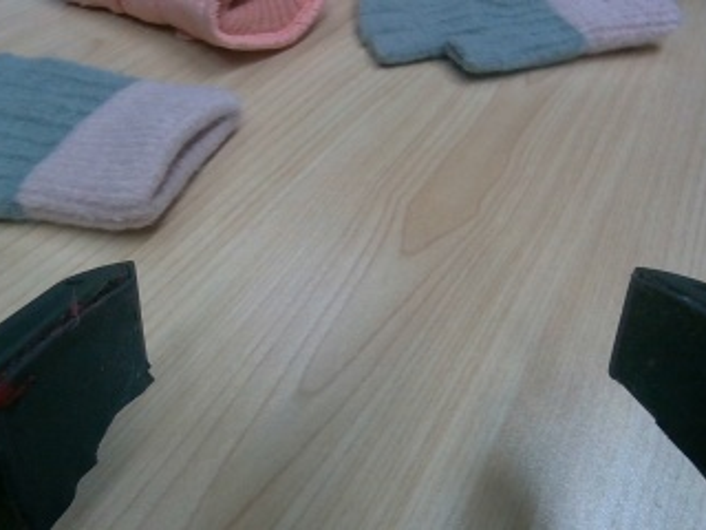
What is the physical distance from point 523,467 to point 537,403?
1.8cm

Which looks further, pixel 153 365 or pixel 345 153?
pixel 345 153

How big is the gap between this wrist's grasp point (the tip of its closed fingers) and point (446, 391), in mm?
35

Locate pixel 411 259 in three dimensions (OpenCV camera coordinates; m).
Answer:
(0.019, -0.002, 0.158)

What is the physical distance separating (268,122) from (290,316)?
0.348 ft

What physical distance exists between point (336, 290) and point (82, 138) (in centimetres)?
11.7

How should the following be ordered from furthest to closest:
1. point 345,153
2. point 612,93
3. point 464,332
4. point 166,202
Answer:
point 612,93
point 345,153
point 166,202
point 464,332

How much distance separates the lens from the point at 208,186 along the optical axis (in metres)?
0.181

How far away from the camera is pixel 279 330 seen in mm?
139

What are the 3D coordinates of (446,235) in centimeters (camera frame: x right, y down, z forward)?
(3.2, -1.0, 16.5)

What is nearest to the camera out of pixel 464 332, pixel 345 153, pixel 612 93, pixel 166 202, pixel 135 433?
pixel 135 433

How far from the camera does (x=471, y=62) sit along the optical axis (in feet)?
0.749

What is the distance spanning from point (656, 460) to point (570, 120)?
147mm

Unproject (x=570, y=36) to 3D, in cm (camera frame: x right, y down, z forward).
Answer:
(10.7, -11.3, 23.9)

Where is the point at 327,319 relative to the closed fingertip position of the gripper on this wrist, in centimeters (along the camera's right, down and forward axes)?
(-1.2, 0.8, 2.8)

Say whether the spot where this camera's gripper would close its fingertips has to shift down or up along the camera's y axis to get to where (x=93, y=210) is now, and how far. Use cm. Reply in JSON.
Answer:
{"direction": "up", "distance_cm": 2.6}

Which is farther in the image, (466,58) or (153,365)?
(466,58)

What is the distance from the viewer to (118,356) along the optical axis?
0.080 meters

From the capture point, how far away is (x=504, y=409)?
0.406ft

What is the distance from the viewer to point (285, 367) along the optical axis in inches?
5.16

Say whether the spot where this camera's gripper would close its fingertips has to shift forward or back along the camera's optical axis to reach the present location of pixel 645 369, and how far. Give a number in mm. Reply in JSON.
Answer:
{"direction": "back", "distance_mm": 29}

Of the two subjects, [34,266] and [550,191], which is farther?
[550,191]

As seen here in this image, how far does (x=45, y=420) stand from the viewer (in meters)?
0.062

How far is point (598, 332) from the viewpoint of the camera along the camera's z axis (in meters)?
0.140

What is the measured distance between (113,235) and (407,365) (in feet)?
0.363

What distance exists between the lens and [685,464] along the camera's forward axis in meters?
0.116

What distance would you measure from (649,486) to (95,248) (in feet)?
0.568
